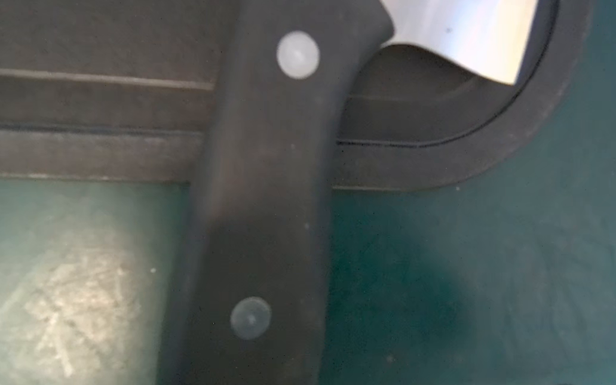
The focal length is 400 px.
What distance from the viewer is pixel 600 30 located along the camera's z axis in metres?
0.099

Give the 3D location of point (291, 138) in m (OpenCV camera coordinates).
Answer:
(-0.003, -0.010, 0.078)

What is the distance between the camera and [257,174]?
7.7 centimetres

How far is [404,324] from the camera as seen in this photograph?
105 millimetres

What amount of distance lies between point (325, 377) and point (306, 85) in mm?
71

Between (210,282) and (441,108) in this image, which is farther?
(441,108)

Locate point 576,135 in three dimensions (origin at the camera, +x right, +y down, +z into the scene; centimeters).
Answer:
(7.2, -1.4, 10.2)

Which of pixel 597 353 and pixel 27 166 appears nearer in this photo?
pixel 27 166

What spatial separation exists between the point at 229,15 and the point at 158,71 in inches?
0.76

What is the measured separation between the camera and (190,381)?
0.076 meters

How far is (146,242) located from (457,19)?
0.087m

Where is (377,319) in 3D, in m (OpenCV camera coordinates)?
(0.019, 0.031, 0.104)

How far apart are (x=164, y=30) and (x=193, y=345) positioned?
0.201ft

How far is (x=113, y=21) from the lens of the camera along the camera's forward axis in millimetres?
89

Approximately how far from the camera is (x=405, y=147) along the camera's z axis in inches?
3.86

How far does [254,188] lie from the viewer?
7.7 centimetres

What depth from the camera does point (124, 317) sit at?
9.8cm

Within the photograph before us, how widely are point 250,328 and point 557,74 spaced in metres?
0.094

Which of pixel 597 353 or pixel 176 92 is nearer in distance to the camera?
pixel 176 92

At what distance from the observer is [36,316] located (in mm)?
96
